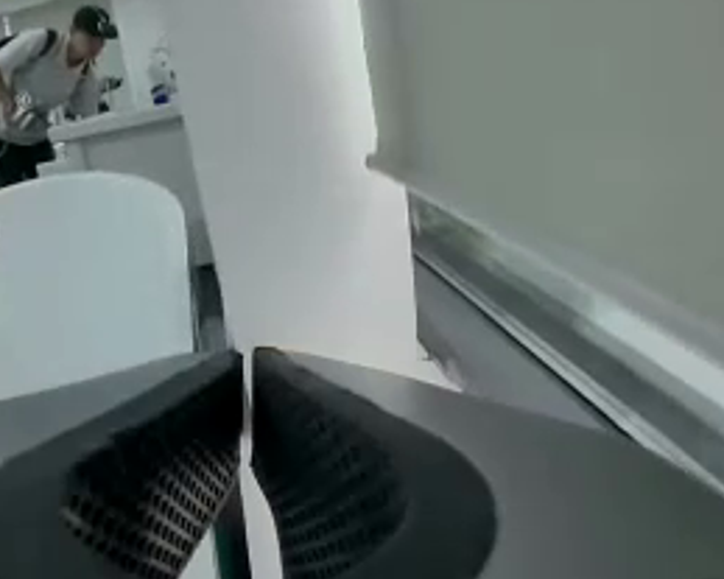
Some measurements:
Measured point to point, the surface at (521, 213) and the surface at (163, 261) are 616 millimetres apart.
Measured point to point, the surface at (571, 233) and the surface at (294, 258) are 257 millimetres apart.
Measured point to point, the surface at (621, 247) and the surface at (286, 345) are 336 millimetres apart.
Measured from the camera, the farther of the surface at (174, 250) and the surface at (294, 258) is the surface at (174, 250).
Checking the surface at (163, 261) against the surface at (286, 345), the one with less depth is the surface at (286, 345).
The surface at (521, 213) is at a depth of 274 millimetres.
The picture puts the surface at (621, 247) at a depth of 218 millimetres.
